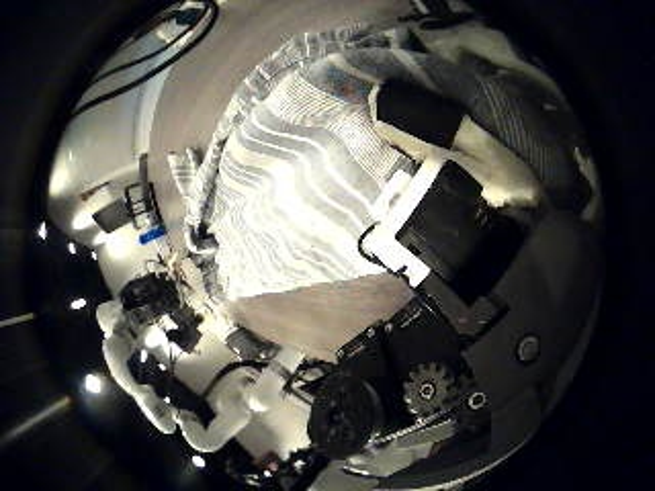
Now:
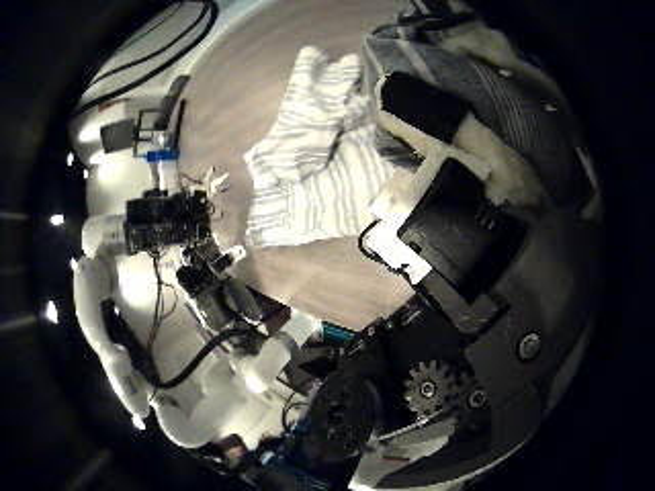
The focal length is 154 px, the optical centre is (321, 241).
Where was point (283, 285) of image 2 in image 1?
[258, 327]
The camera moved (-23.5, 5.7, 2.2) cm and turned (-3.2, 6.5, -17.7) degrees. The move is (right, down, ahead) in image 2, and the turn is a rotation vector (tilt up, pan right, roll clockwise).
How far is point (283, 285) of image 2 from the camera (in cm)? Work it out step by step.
In image 1: (258, 327)
Lens distortion: too large to triangulate
Estimated depth ~ 42.6 cm
